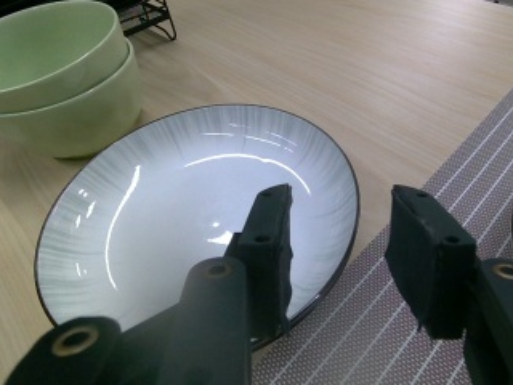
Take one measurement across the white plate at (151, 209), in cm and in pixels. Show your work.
True size ~ 17.7 cm
Edge pixels: (44, 223), (358, 209)
Size in the image = sqrt((358 - 44)**2 + (223 - 209)**2) = 314 px
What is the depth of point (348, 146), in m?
0.28
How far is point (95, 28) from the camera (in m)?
0.29
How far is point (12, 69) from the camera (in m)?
0.28
